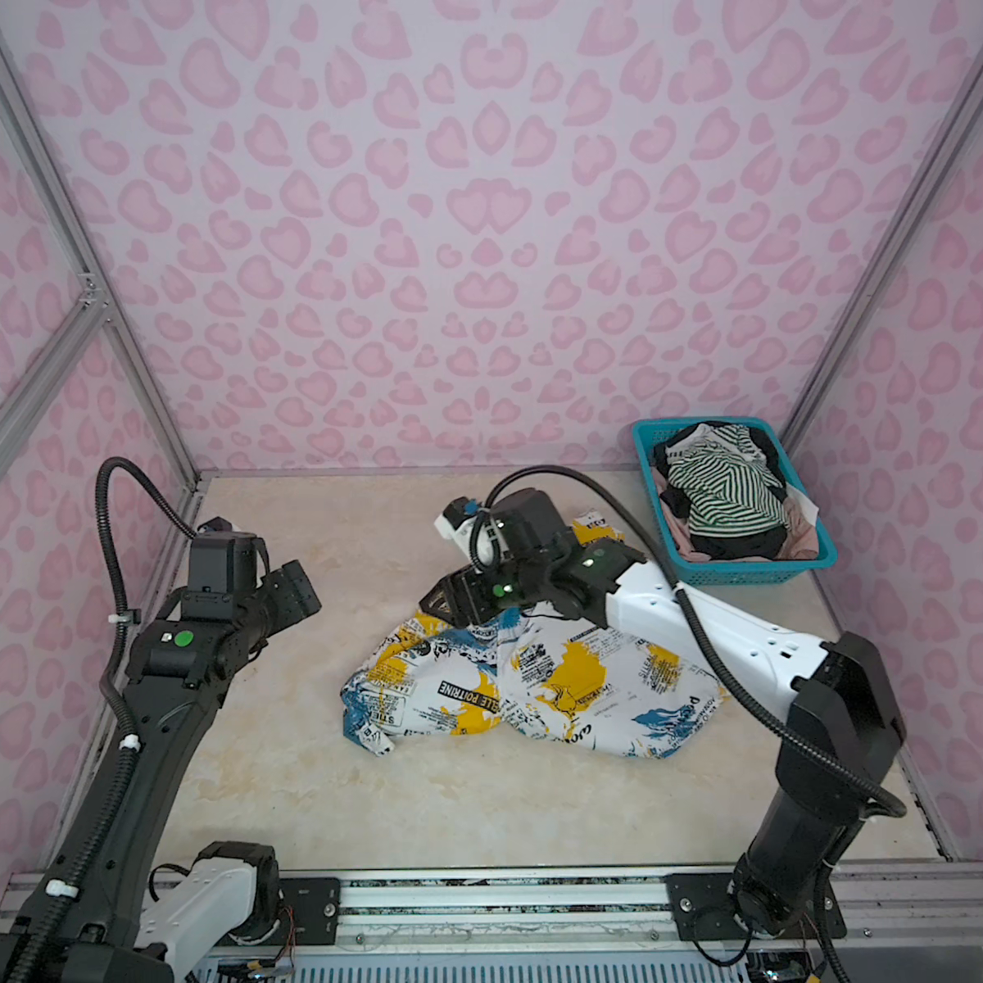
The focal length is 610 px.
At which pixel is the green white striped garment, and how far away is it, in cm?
(726, 481), 100.1 cm
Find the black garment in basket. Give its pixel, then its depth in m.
(758, 544), 0.979 m
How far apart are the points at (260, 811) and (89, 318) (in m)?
0.74
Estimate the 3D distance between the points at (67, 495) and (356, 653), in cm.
49.1
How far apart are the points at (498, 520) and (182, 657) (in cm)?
33.5
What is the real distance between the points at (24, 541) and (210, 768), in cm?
39.7
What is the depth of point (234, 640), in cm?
53.6
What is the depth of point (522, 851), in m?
0.80
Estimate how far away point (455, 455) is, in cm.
124.0
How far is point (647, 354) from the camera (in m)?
1.07
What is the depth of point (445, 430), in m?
1.19
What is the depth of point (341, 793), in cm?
84.4
